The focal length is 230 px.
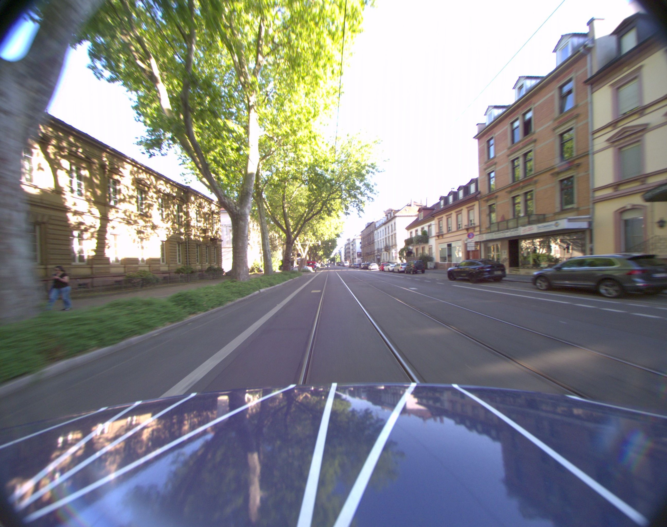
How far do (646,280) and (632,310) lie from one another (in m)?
1.77

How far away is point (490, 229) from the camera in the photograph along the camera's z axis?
78.1ft

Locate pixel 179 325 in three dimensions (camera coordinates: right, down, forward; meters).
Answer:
(-4.35, 1.66, 6.55)

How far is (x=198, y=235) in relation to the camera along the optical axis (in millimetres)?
27582

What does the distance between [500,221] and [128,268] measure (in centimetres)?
3282

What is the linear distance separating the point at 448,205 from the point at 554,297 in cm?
2456

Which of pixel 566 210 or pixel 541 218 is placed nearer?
pixel 566 210

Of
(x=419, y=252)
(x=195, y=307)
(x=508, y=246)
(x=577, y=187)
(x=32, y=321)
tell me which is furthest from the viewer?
(x=419, y=252)

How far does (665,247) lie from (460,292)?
400 inches

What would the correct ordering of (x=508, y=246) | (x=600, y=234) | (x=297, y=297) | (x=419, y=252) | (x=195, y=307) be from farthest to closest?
(x=419, y=252)
(x=508, y=246)
(x=600, y=234)
(x=297, y=297)
(x=195, y=307)

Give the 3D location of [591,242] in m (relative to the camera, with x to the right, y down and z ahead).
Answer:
(16.17, -1.49, 14.77)

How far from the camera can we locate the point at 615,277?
28.6ft

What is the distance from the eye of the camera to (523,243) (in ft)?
72.4

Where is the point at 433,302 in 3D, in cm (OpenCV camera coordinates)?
(395, 145, 936)

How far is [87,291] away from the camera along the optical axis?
49.9 ft

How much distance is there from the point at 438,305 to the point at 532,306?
317cm

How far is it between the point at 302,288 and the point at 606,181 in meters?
19.7

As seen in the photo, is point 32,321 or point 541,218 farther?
point 541,218

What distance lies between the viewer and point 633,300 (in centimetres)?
894

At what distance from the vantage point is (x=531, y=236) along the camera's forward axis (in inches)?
753

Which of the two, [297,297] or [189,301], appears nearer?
[189,301]

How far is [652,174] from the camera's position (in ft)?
39.4

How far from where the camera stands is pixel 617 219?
44.4ft
